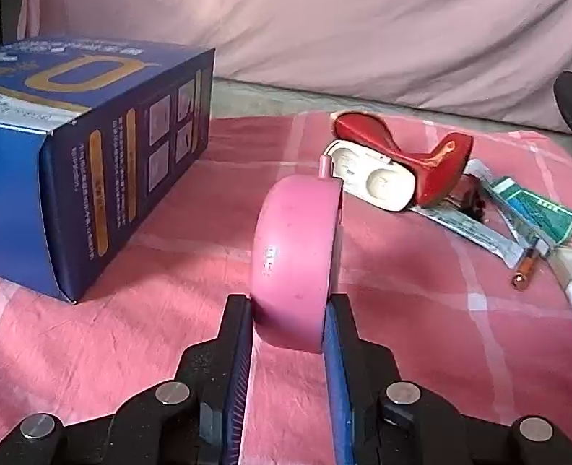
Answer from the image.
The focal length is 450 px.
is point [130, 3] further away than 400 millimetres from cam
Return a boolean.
True
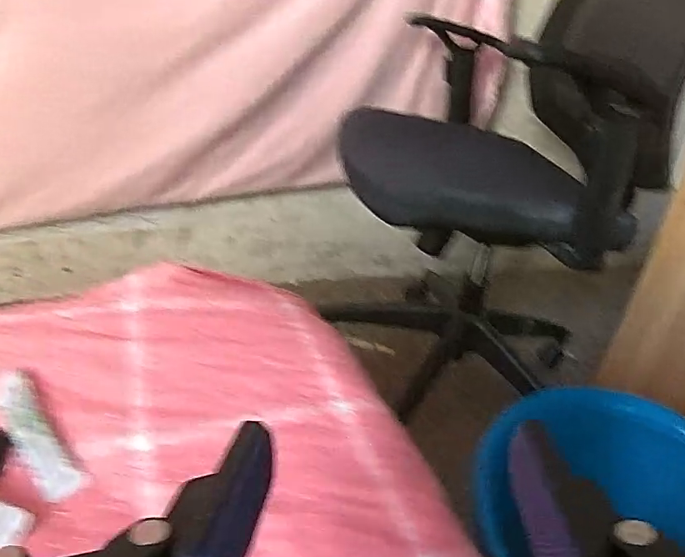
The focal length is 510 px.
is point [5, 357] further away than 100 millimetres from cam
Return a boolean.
True
